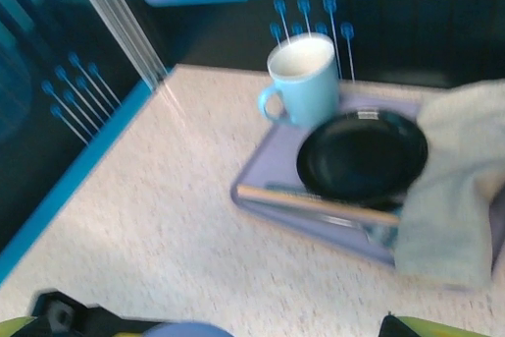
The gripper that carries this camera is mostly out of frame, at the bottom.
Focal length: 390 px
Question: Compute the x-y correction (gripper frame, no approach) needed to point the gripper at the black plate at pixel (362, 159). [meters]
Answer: 0.185 meters to the right and 0.098 meters down

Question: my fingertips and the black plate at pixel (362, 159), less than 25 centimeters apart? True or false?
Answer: false

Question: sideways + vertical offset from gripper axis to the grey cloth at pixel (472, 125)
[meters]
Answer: 0.284 meters to the right and 0.044 meters down

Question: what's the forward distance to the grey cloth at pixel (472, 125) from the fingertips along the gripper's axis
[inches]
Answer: around 13.2 inches

